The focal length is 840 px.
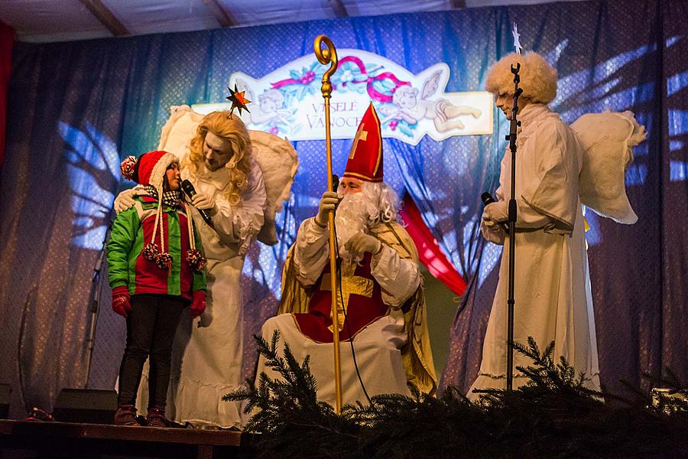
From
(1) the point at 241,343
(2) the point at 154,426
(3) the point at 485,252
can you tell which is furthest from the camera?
(3) the point at 485,252

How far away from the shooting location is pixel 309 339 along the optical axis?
3.88 metres

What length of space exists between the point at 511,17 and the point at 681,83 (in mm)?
1289

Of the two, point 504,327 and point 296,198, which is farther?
point 296,198

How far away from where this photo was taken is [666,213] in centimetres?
554

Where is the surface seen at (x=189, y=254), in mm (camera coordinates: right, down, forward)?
(-688, 110, 3746)

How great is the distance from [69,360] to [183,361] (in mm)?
2650

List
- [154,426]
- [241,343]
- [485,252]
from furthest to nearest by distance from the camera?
[485,252] → [241,343] → [154,426]

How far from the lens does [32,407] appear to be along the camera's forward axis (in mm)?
6230

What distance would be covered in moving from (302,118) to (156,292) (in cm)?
304

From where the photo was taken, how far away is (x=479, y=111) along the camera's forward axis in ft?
20.0

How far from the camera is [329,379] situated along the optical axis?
3854 millimetres

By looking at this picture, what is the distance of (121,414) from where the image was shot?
11.5 feet

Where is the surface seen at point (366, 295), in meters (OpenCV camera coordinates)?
(0.11, 0.32, 4.09)

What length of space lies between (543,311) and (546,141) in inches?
29.0

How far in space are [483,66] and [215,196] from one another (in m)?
2.75

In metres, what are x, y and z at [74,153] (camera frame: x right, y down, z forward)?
(-2.17, -0.61, 6.79)

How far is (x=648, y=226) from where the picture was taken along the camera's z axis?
5.59 m

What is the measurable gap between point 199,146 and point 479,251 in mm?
2364

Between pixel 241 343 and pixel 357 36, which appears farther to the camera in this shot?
pixel 357 36

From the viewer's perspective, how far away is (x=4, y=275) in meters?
6.62

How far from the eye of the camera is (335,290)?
3.48 metres

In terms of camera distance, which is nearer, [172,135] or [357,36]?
[172,135]
